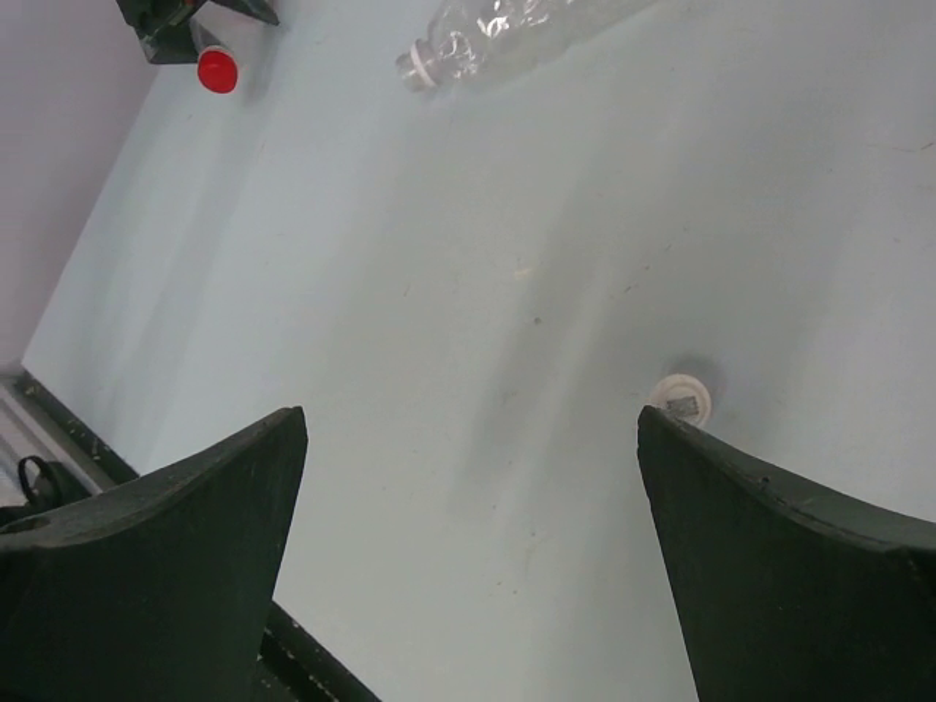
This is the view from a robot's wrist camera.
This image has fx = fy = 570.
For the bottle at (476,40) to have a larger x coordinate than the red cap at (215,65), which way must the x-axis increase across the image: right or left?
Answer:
Right
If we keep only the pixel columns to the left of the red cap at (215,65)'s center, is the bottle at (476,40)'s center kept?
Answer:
No
